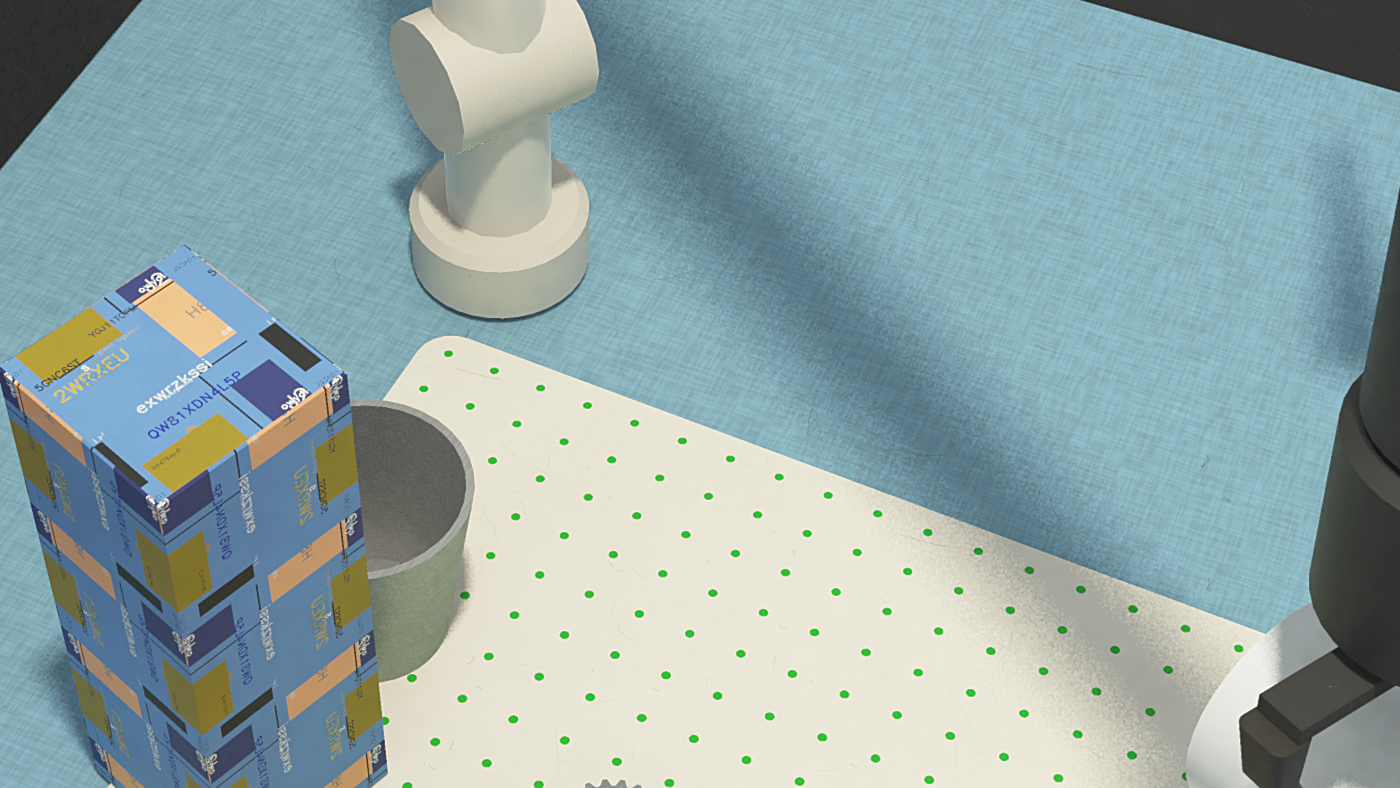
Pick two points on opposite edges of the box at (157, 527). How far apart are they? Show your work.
True span ≈ 10.2 cm
Opposite edges: (39, 540), (360, 507)
Apparent span = √((360 - 39)² + (540 - 507)²) = 323 px
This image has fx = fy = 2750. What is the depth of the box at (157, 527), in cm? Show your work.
Distance = focal length × true span / apparent span = 2750 × 10.2 / 323 = 86.8 cm
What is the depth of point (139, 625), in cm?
84.0
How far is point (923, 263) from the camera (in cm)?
113.9
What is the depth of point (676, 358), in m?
1.101
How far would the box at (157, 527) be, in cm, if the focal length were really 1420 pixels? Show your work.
Distance = focal length × true span / apparent span = 1420 × 10.2 / 323 = 44.8 cm
